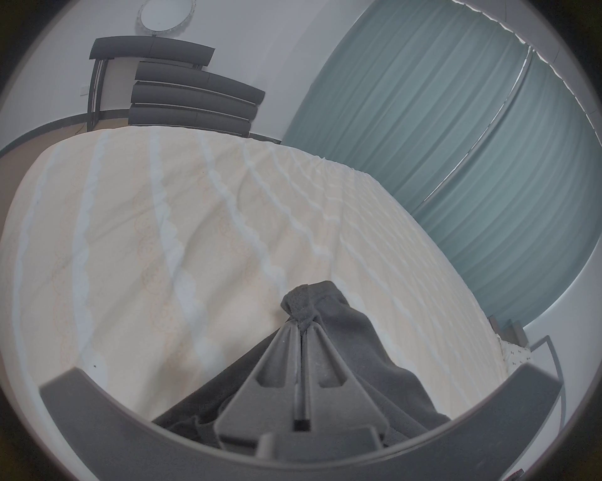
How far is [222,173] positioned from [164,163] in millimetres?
73

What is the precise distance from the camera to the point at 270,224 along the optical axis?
0.581ft

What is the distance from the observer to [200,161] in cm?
17.8

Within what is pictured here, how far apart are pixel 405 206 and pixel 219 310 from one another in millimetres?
1515

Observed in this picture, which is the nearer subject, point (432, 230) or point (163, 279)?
point (163, 279)

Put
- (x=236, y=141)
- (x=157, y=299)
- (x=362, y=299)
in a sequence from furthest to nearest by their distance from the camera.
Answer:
(x=236, y=141) > (x=362, y=299) > (x=157, y=299)

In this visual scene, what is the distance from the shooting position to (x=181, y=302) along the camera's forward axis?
3.35 inches

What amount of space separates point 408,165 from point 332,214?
1.343 meters

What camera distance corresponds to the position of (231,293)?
108mm

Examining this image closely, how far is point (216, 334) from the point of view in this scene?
85 mm

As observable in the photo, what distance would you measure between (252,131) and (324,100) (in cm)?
86.3

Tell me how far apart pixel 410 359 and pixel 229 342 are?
20.1 cm

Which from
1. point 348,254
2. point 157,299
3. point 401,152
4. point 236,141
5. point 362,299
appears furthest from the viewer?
point 401,152

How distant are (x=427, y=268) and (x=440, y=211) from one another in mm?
1036

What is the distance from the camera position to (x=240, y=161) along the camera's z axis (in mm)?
227

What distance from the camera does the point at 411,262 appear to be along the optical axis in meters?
0.340

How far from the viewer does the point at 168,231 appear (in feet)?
0.354

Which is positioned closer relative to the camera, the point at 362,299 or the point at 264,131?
the point at 362,299

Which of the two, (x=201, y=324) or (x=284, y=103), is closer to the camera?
(x=201, y=324)

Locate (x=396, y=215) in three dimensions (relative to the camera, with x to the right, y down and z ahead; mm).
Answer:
(397, -102, 603)

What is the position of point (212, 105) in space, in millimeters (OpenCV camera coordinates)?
(-781, -1217, 1077)

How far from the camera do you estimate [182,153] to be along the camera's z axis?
0.543ft

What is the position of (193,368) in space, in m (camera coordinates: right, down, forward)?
(-0.059, 0.071, 0.065)
